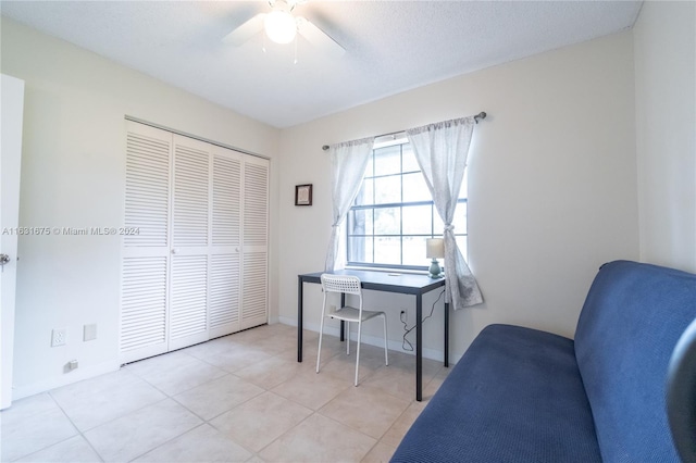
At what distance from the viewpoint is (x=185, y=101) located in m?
2.85

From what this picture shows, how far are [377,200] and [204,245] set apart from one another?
1.90 metres

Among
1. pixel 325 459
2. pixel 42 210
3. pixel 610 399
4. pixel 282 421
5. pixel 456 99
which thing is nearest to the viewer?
pixel 610 399

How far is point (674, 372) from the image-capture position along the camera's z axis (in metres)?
0.54

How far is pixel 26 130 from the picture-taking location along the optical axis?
1.96m

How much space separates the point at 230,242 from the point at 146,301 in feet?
3.17

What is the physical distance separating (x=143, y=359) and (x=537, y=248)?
136 inches

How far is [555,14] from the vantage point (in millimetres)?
1821

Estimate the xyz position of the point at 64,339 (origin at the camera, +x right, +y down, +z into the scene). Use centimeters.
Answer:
(-208, 79, 211)

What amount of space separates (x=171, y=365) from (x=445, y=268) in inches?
97.5

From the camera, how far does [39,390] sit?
1994 mm

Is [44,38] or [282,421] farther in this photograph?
[44,38]

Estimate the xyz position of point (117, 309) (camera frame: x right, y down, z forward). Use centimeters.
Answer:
(-190, 64, 238)

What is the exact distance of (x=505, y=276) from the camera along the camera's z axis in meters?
2.31

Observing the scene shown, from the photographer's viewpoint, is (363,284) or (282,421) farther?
(363,284)

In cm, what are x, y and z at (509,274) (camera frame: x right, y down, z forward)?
(129, 34, 229)

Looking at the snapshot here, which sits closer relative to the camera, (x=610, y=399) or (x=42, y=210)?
(x=610, y=399)

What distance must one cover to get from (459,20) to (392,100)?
106 centimetres

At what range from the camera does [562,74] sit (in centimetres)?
212

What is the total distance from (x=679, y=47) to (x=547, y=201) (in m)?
1.05

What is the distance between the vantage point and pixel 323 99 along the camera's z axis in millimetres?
3000

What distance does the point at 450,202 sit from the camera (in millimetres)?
2451

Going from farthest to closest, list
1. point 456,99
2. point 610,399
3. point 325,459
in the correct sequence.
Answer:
point 456,99
point 325,459
point 610,399
